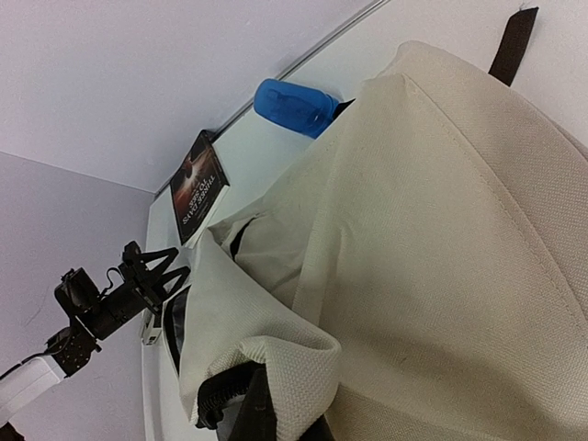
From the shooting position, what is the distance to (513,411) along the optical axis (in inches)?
3.86

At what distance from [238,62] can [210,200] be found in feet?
0.776

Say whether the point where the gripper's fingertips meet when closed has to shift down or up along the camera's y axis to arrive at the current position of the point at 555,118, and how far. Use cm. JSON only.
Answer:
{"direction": "up", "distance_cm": 12.8}

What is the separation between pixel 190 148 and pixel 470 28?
0.612 m

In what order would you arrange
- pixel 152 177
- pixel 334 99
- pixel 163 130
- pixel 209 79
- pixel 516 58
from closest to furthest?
pixel 516 58
pixel 334 99
pixel 209 79
pixel 163 130
pixel 152 177

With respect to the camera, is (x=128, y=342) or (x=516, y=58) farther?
(x=128, y=342)

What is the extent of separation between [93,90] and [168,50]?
0.182m

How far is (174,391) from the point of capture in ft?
1.719

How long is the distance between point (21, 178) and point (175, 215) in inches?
18.90

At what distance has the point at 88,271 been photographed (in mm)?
693

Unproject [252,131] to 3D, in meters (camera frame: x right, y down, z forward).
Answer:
(-0.056, -0.142, 0.487)

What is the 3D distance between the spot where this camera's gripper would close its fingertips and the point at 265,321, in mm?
28

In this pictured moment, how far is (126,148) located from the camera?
26.12 inches

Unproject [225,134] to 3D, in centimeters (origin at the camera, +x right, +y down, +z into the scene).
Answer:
(-11.4, -15.9, 56.2)

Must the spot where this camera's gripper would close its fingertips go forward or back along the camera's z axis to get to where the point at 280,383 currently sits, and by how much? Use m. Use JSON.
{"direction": "back", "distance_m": 0.018}

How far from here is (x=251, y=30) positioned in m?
0.412

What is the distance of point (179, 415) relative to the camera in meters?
0.495

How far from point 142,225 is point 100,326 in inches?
17.53

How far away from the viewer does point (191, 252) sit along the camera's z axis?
1.825 feet

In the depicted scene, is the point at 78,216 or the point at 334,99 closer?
the point at 334,99

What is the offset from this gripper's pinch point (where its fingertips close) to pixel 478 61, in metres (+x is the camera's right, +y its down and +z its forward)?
(0.170, -0.195, 0.131)

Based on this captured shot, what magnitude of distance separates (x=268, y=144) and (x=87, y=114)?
40.9 cm

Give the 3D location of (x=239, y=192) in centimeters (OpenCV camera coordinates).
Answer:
(-7.3, -4.3, 47.4)

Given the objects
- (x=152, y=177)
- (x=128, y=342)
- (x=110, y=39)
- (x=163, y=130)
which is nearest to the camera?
(x=110, y=39)

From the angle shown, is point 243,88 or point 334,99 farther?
point 243,88

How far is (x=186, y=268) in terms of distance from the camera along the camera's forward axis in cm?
54.2

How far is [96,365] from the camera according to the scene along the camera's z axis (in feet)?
2.050
